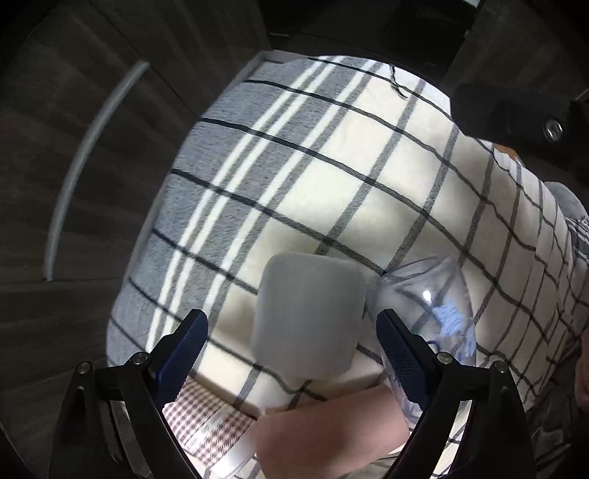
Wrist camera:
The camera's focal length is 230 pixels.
Is the matte pale grey cup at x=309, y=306 narrow enough for fingers limited to a 10 centimetres opening? Return a boolean. Answer: true
Depth relative to the camera, the checked cloth at x=342, y=157 vs the matte pale grey cup: closer or farther? Answer: farther
To reach the checked cloth at x=342, y=157, which vertical direction in the picture must the matte pale grey cup travel? Answer: up
